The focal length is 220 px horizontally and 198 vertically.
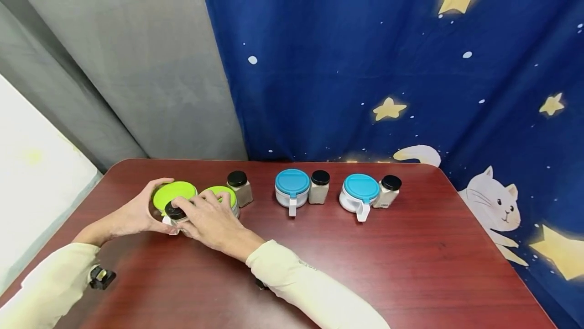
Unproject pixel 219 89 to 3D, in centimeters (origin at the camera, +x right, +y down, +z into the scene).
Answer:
(-17.5, -18.5, 48.1)

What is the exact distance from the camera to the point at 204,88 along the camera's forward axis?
19.00 inches

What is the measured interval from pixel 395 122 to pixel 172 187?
57.1 centimetres

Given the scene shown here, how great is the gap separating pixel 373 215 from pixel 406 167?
9.33 inches

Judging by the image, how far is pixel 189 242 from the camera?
1.510 feet

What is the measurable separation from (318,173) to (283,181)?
0.085 meters

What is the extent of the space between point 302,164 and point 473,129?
46.2 centimetres

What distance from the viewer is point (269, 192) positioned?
58.0 centimetres

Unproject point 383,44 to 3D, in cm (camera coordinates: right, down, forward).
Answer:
(16.2, -25.1, 40.8)

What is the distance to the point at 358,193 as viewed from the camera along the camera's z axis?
0.502 meters

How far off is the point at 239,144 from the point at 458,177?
0.660 meters

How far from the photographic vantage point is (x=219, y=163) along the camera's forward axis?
2.180ft

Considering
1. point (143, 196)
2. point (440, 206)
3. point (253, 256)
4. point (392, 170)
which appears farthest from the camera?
point (392, 170)

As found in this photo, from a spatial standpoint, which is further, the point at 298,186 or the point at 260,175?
the point at 260,175

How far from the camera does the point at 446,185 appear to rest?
2.056 feet

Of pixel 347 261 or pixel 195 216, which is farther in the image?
pixel 347 261

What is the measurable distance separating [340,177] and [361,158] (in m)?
0.122

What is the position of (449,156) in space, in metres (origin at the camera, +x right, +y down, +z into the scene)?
(0.458, -0.024, 0.648)

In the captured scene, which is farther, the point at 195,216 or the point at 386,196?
the point at 386,196

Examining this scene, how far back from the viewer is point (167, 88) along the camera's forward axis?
1.581ft

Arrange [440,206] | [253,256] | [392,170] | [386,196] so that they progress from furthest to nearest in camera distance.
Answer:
[392,170], [440,206], [386,196], [253,256]

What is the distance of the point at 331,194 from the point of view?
23.18 inches

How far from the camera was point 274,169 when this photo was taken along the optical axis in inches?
25.64
